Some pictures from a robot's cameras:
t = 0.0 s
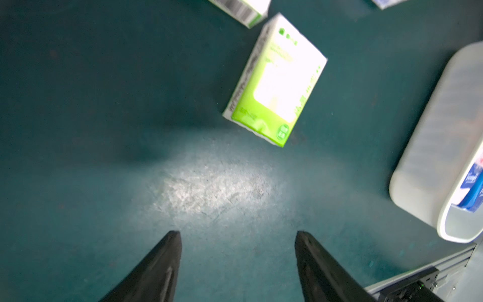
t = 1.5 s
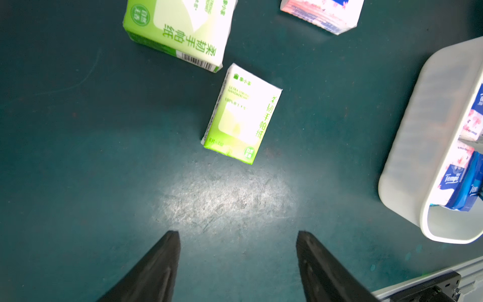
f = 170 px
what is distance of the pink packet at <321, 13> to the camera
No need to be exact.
It's about 6 inches away.
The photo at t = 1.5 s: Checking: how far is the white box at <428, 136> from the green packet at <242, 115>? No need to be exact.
It's about 9 inches.
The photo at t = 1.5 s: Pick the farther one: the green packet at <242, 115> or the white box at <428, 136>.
The white box, I'd say.
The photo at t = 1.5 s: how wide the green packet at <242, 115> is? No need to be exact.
Roughly 2 inches.
